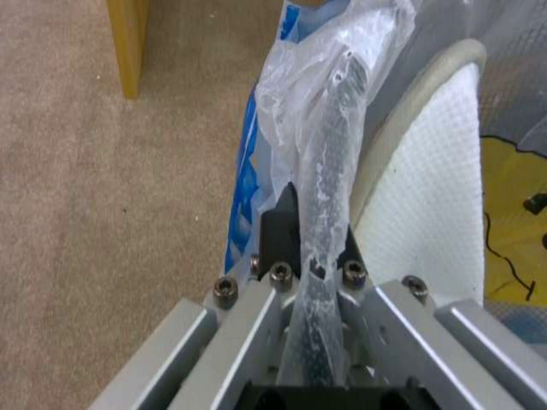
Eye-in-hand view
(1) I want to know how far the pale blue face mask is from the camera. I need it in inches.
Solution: no pale blue face mask in this image
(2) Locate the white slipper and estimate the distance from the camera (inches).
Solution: <433, 200>, 5.8 inches
